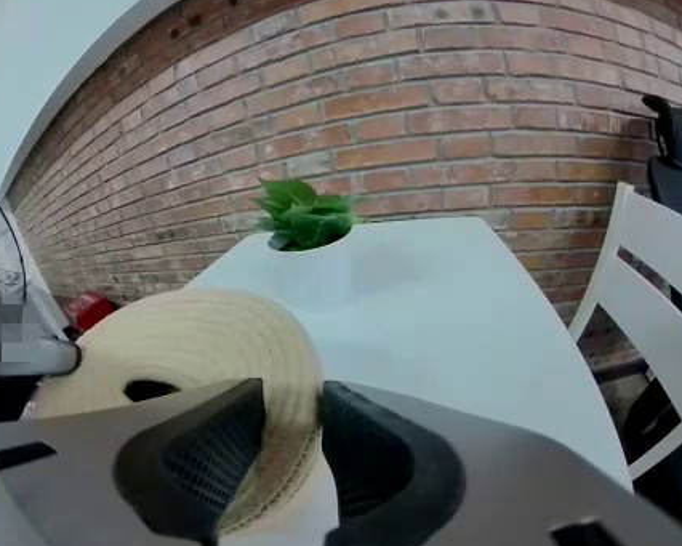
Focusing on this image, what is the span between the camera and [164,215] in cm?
68.1

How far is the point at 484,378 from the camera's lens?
8.02 inches

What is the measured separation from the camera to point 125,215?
0.702 meters

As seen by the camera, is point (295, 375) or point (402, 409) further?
point (295, 375)

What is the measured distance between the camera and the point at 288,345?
0.398ft

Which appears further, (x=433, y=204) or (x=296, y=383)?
(x=433, y=204)

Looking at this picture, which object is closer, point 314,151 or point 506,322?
point 506,322

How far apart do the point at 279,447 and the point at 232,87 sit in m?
0.703

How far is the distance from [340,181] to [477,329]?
445 mm

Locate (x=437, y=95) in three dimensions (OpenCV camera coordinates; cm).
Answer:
(22.2, -37.1, 44.9)

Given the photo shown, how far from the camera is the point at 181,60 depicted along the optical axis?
430 millimetres

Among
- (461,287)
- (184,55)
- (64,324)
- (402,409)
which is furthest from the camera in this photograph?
(64,324)

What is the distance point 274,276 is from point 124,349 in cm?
30.6

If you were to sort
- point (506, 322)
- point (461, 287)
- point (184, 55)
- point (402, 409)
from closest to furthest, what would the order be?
point (402, 409)
point (506, 322)
point (461, 287)
point (184, 55)

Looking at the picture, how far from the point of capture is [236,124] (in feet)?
1.705

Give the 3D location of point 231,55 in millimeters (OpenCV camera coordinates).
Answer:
(-241, -542, 431)

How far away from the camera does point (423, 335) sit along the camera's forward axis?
0.262 meters

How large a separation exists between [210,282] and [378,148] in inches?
18.47

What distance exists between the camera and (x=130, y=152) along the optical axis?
0.575 meters

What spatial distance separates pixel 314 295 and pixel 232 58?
0.612 metres

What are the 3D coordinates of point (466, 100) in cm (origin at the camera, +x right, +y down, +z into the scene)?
(28.5, -36.1, 44.5)

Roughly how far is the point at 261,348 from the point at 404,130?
548 millimetres

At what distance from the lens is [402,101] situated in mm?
466
